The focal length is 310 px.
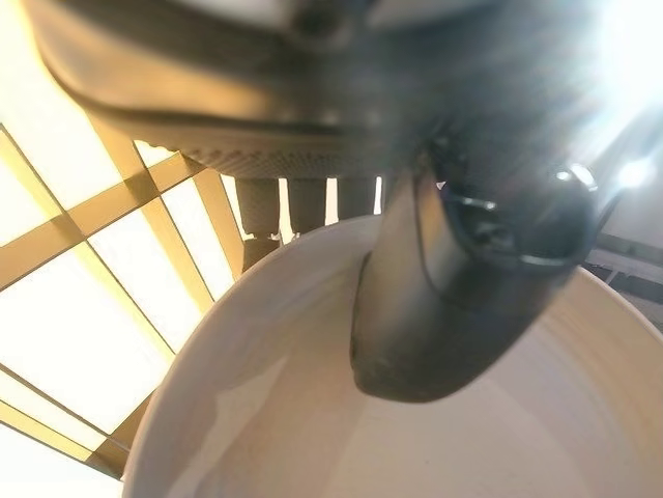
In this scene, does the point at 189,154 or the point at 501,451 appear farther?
the point at 501,451

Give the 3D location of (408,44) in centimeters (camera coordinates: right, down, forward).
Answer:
(1.0, -3.4, 4.9)

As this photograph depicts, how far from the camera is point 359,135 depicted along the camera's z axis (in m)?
0.061

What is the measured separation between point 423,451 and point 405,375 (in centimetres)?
5.1

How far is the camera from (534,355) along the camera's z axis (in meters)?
0.117

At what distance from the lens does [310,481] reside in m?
0.097

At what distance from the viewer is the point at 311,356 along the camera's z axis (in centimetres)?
9.8

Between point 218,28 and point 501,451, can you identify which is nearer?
point 218,28

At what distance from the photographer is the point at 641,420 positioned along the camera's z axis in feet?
0.351

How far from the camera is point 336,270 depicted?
9.0 cm

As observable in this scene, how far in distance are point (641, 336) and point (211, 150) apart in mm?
149

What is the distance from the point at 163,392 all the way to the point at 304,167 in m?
0.062

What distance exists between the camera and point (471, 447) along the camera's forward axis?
11.1 cm

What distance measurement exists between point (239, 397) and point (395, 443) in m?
0.055

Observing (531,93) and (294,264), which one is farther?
(294,264)

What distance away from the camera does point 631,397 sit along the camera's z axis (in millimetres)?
109

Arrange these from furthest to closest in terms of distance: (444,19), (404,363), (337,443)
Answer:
(337,443), (404,363), (444,19)

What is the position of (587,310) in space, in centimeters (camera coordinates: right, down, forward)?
(8.7, 1.7, 11.4)

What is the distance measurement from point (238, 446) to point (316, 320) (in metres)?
0.040

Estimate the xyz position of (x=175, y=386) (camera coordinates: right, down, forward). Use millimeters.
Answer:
(-40, 29, 75)

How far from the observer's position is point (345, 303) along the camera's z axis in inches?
3.77

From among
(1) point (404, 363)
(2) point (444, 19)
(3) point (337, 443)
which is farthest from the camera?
(3) point (337, 443)

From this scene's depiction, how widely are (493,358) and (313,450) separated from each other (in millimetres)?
65
